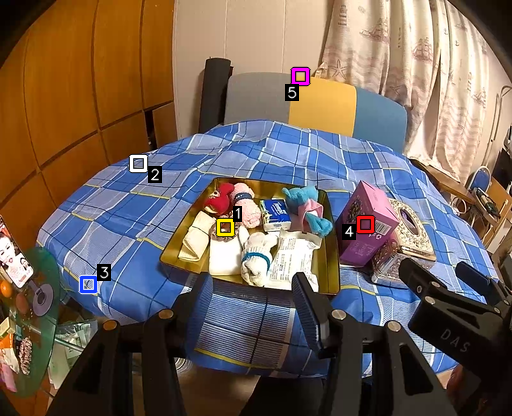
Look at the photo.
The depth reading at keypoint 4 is 10.5 in.
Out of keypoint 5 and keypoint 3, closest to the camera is keypoint 3.
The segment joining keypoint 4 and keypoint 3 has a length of 20.1 in.
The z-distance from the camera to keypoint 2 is 26.4 in.
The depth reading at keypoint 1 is 14.6 in.
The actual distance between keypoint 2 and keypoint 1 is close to 22.2 in.
